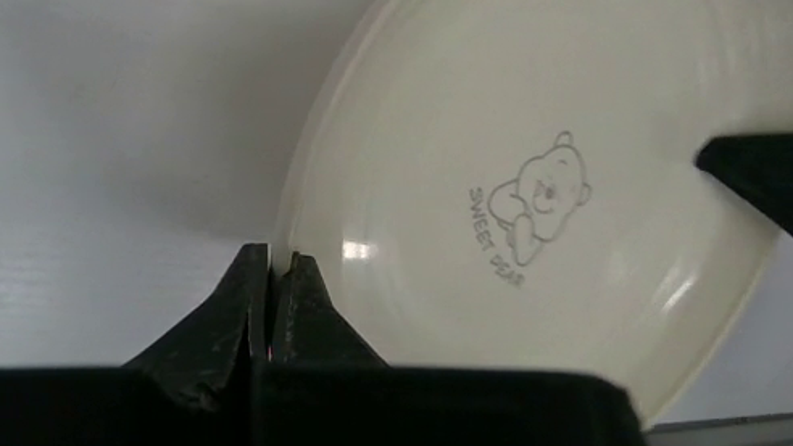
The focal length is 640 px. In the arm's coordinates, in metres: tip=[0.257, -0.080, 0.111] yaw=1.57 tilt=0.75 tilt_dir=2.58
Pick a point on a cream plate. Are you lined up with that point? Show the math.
Cream plate: pixel (497, 198)
Going straight down, the gripper lands at: (171, 173)
Error right in the image ≈ 0.072 m
Error up in the image ≈ 0.005 m (measured parallel to the ground, though from here the point appears below the landing spot)
Image right, in the arm's axes = (cos(yaw), sin(yaw)) = (cos(1.57), sin(1.57)) = (0.001, 1.000)
Image up, in the arm's axes = (-sin(yaw), cos(yaw)) = (-1.000, 0.001)
Move = error right × image right + error up × image up = 0.072 × (0.001, 1.000) + 0.005 × (-1.000, 0.001) = (-0.005, 0.072) m
New position = tip + move = (0.257, -0.080) + (-0.005, 0.072) = (0.252, -0.008) m
Distance to move = √((-0.005)² + 0.072²) = 0.072 m
Lined up (within 0.02 m)? 0.072 ≥ 0.02, so no
